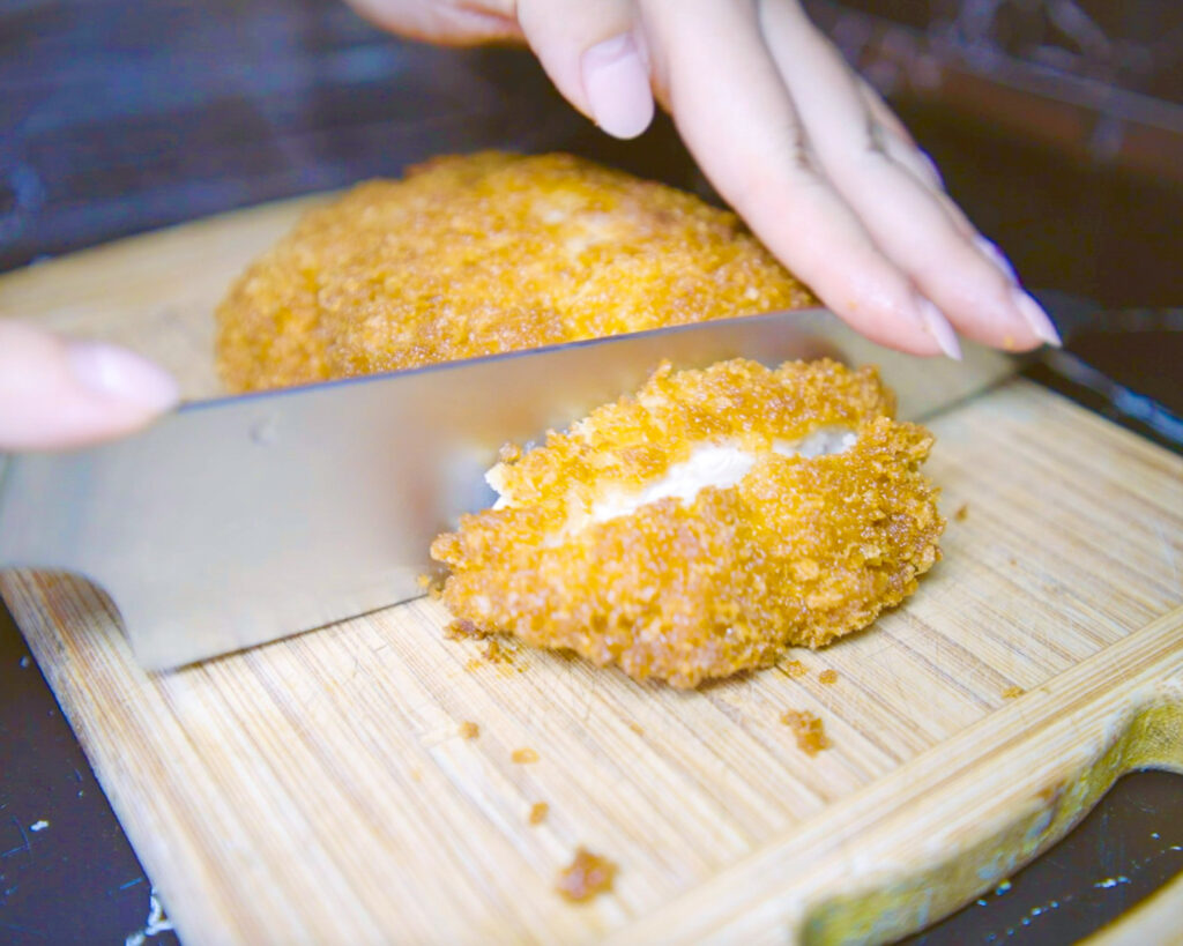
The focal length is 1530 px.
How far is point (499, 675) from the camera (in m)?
0.27
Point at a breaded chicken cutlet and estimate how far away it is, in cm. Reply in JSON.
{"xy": [486, 270], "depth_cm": 30.7}
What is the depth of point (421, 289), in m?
0.31
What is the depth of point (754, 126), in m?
0.30
